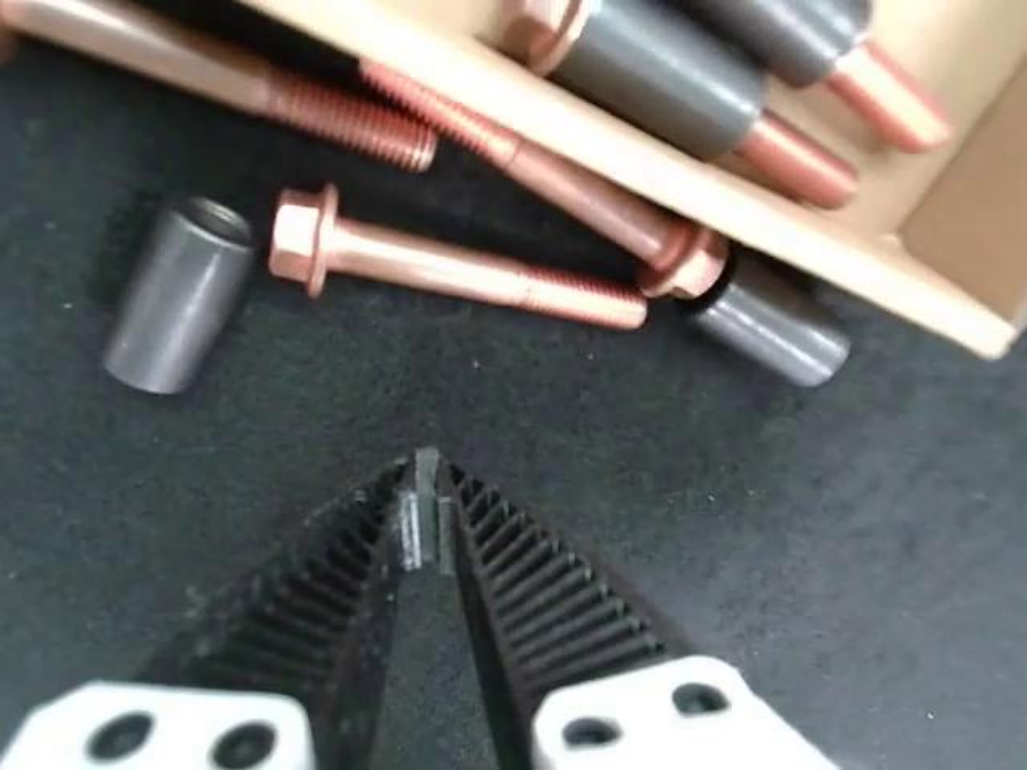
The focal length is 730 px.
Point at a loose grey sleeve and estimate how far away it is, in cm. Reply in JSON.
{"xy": [180, 294], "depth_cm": 12.2}
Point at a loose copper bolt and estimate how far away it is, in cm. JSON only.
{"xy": [434, 263], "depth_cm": 13.3}
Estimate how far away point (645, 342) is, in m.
0.15
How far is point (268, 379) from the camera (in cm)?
14.7
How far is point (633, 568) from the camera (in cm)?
17.5
